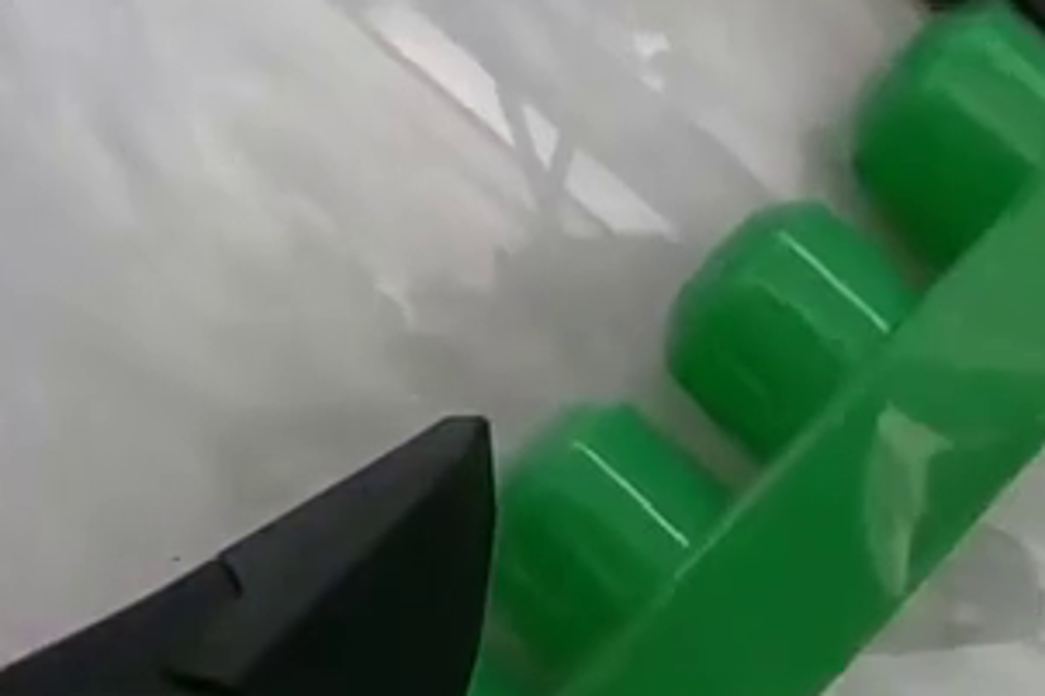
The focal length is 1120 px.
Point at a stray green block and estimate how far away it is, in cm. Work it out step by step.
Location: (697, 597)
Edge pixels: (668, 364), (914, 588)
Size in pixels = √((914 − 668)² + (588 − 364)²) = 333 px
True size ≈ 3.8 cm
Distance from the camera = focal length × true size / size in pixels = 1120 × 3.8 / 333 = 12.8 cm
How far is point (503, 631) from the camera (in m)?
0.128
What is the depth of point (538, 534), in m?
0.123
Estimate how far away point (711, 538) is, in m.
0.120
